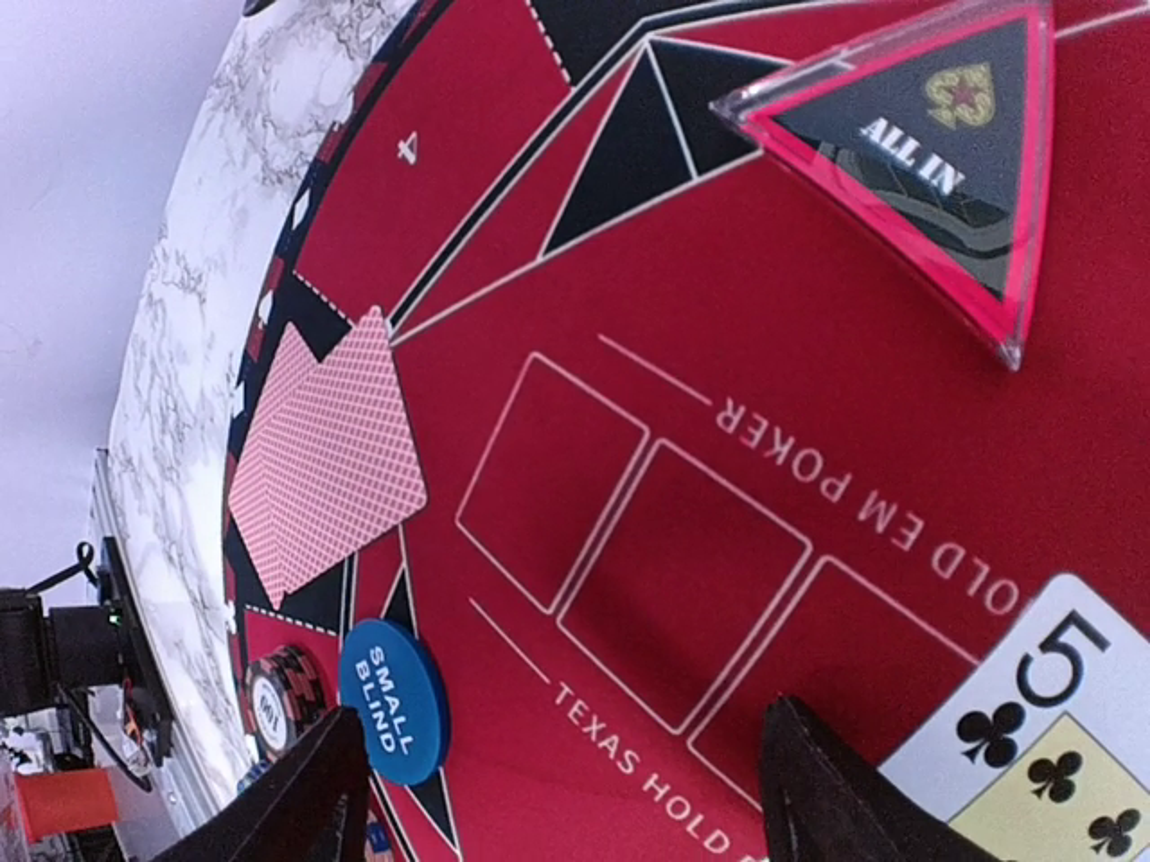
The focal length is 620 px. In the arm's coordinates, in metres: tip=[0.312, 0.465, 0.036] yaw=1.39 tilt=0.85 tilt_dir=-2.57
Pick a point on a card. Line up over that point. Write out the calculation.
Card: at (1071, 659)
Spot straight below the gripper: (639, 703)
Error right in the picture: about 0.078 m
Error up in the picture: about 0.012 m
Picture right, in the arm's axes = (cos(yaw), sin(yaw)) = (cos(1.39), sin(1.39)) = (0.180, 0.984)
Picture up, in the arm's axes = (-sin(yaw), cos(yaw)) = (-0.984, 0.180)
Move = error right * picture right + error up * picture up = 0.078 * (0.180, 0.984) + 0.012 * (-0.984, 0.180) = (0.002, 0.079) m
Goal = tip + move = (0.312, 0.465) + (0.002, 0.079) = (0.314, 0.544) m
Distance to move = sqrt(0.002^2 + 0.079^2) = 0.079 m
Already lined up (within 0.02 m)? 0.079 >= 0.02, so no
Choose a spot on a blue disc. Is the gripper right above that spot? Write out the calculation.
Blue disc: at (389, 677)
Spot straight below the gripper: (639, 703)
Error right in the picture: about -0.076 m
Error up in the picture: about -0.008 m, after correcting for the viewing angle (in raw pixels, the point is above the landing spot)
Picture right, in the arm's axes = (cos(yaw), sin(yaw)) = (cos(1.39), sin(1.39)) = (0.180, 0.984)
Picture up, in the arm's axes = (-sin(yaw), cos(yaw)) = (-0.984, 0.180)
Move = error right * picture right + error up * picture up = -0.076 * (0.180, 0.984) + (-0.008) * (-0.984, 0.180) = (-0.006, -0.076) m
Goal = tip + move = (0.312, 0.465) + (-0.006, -0.076) = (0.306, 0.389) m
Distance to move = sqrt((-0.006)^2 + (-0.076)^2) = 0.076 m
Lined up (within 0.02 m)? 0.076 >= 0.02, so no
